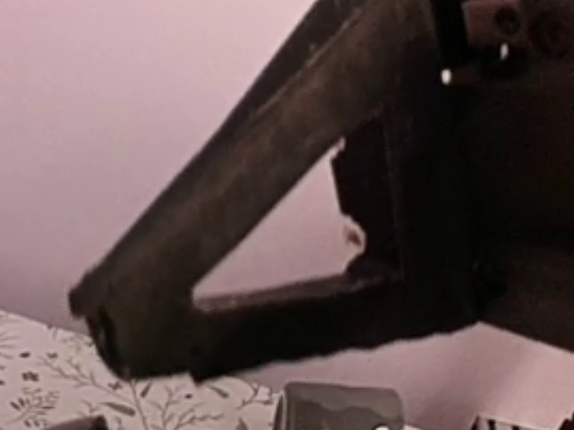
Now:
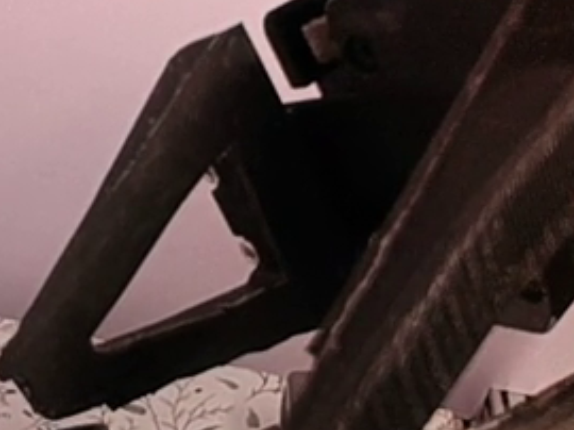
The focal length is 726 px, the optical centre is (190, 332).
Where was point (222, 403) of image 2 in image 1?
[211, 410]
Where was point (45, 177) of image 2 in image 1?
[49, 170]
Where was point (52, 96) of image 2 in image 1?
[63, 88]
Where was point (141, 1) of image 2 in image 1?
[163, 0]
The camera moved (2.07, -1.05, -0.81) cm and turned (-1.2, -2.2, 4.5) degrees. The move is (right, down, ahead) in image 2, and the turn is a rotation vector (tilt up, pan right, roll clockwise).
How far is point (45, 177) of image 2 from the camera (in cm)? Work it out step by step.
Same point in image 1: (49, 170)
Lens distortion: small
Corrected for the turn = (49, 170) rotated by (1.2, 2.2, -4.5) degrees = (64, 166)
Shift in x = 64 − 45 = 19 px
Pixels from centre = 64 − 190 = -126 px
Depth = (focal length × move right − pixels from centre × move ahead) / shift = (726 × 2.07 − (-126) × (-0.81)) / 19 = (1502.82 − 102.06) / 19 = 1400.76 / 19 = 73.7 cm
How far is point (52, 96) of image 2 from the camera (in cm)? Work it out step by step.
Same point in image 1: (63, 88)
Lens distortion: too large to triangulate
Estimated depth ≈ 70.8 cm
